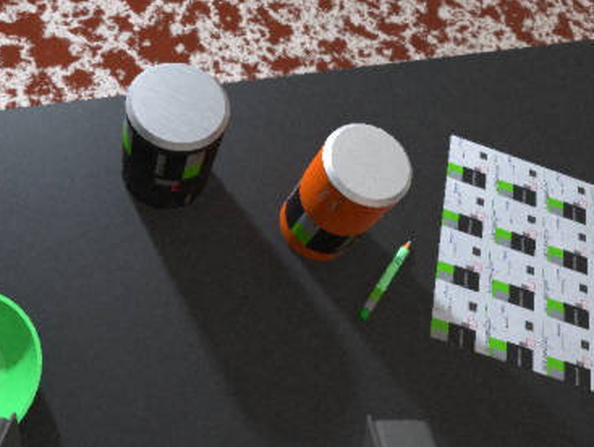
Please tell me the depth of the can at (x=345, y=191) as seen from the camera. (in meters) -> Looks like 0.402 m.
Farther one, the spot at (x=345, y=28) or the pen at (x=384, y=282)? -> The spot at (x=345, y=28) is farther.
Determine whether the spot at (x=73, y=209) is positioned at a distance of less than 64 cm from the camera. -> yep
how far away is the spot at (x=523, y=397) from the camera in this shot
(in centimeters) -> The camera is 51.9 cm from the spot at (x=523, y=397).
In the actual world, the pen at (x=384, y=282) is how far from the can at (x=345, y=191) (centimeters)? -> 13.7 cm or so.
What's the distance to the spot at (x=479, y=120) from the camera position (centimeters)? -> Around 62.6 cm.
